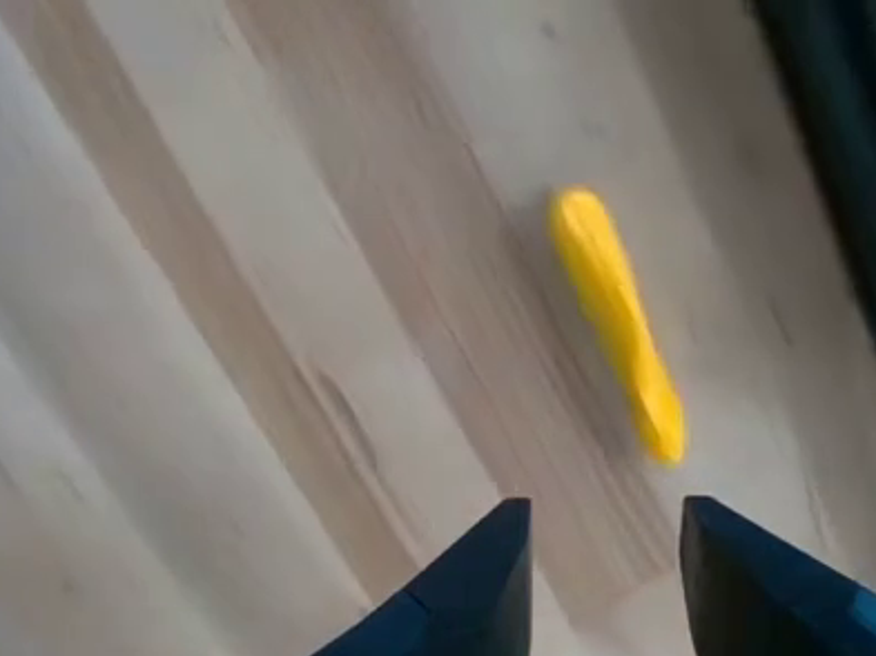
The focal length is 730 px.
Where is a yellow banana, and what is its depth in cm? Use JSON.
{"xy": [616, 324], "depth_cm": 16.7}
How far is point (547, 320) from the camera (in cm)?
17.8
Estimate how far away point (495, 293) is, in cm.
17.6
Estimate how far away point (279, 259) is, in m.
0.17
